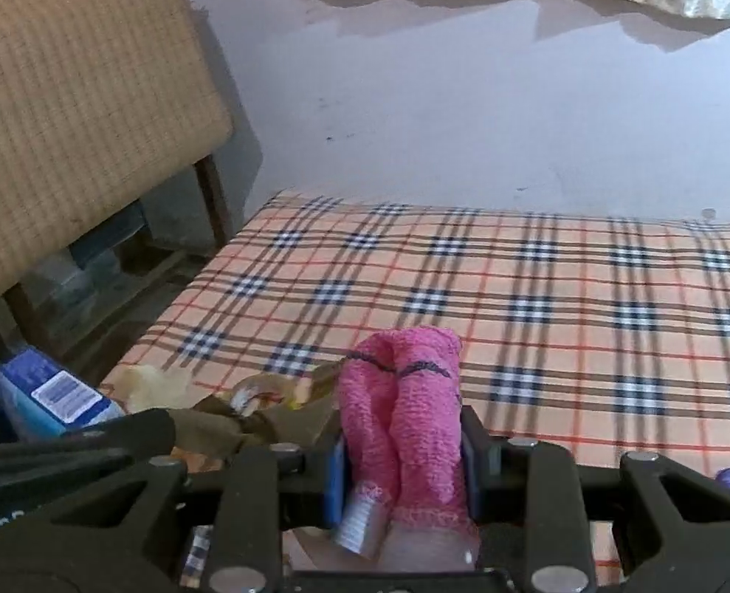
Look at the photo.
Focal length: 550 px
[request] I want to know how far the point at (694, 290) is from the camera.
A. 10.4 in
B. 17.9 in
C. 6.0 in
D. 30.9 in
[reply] B.
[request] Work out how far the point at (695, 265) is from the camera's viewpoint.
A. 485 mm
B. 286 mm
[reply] A.
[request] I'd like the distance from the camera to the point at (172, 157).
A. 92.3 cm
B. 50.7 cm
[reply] A.
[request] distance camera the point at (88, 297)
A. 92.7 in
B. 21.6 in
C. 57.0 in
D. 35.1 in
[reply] C.
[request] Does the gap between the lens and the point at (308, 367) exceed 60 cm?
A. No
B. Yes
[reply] A.
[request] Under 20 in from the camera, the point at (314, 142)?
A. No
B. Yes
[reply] A.
